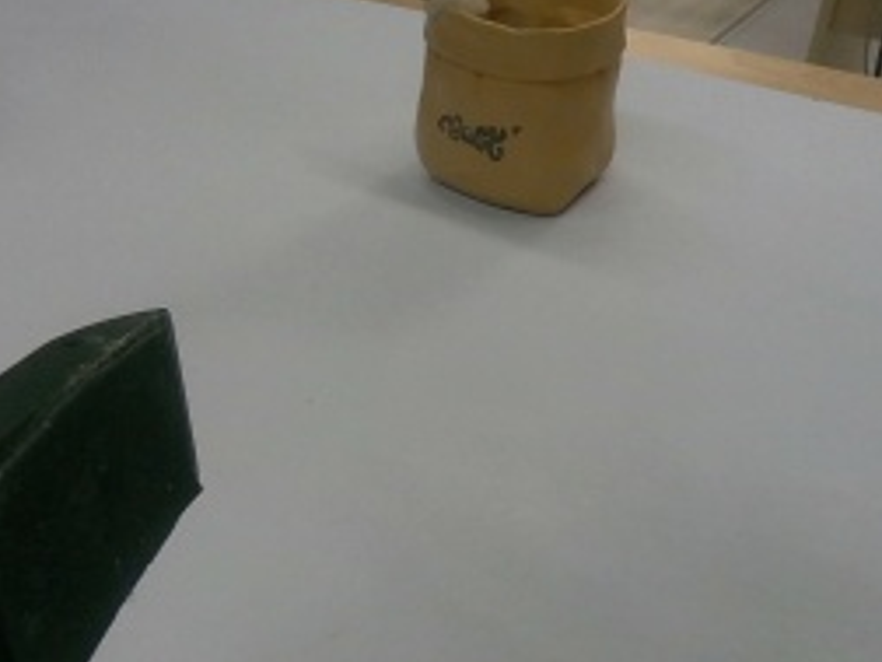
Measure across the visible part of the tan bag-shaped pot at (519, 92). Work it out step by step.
True span ~ 7.5 cm
Edge pixels: (426, 80), (614, 100)
Span in pixels = sqrt((614 - 426)**2 + (100 - 80)**2) = 189 px
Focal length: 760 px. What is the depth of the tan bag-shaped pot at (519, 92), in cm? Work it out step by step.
Depth = focal length * true span / span in pixels = 760 * 7.5 / 189 = 30.2 cm
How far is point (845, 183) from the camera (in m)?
0.336
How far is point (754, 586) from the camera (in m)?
0.187
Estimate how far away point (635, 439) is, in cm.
22.5
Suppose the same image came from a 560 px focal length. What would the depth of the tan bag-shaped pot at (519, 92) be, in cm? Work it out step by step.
Depth = focal length * true span / span in pixels = 560 * 7.5 / 189 = 22.2 cm
